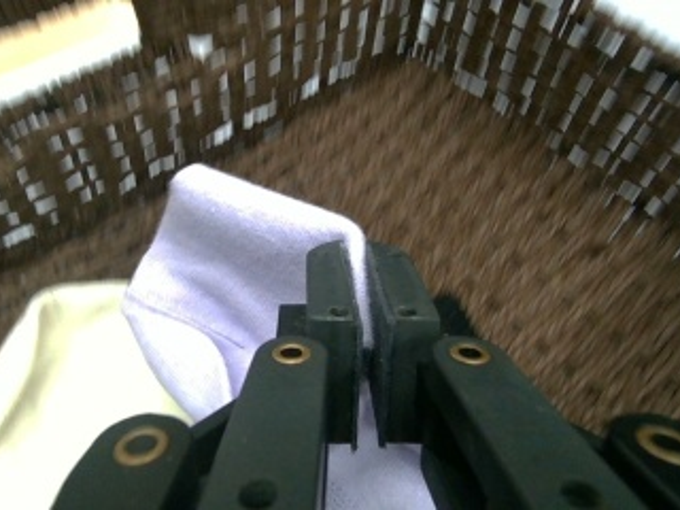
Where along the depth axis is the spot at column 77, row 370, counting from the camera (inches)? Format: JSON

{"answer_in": 5.3}

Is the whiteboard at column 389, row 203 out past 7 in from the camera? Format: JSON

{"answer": null}

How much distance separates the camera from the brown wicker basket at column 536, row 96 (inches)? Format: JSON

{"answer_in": 8.7}

